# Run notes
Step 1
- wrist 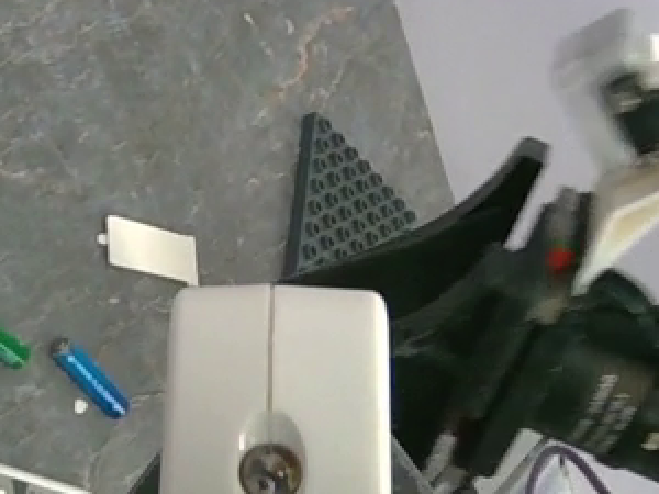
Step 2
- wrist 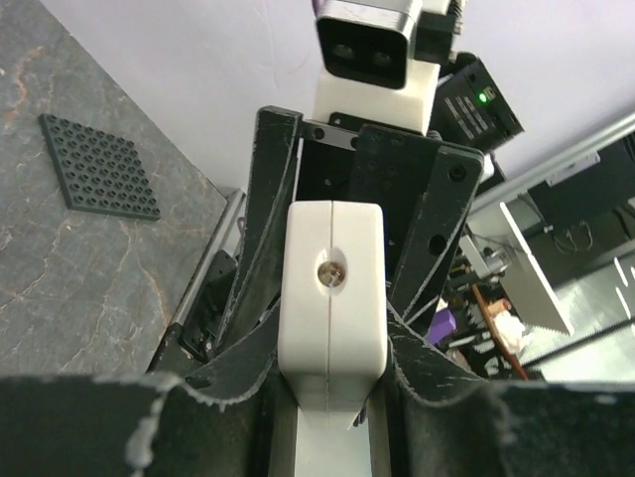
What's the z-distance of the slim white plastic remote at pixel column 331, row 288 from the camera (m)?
0.078 m
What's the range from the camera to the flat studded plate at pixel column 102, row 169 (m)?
0.543 m
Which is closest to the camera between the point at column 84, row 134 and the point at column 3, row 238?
the point at column 3, row 238
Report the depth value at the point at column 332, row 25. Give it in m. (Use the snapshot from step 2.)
0.175 m
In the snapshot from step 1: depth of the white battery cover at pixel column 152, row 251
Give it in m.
0.459 m
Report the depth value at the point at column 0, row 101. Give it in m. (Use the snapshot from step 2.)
0.481 m
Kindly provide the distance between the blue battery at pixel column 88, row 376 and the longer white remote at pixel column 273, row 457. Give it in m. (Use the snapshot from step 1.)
0.338 m
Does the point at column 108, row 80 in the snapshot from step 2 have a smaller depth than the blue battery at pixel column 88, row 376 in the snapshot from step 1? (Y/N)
N
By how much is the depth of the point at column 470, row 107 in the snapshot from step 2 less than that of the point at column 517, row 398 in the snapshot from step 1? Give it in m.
0.045 m
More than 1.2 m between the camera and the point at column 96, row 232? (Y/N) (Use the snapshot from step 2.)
N
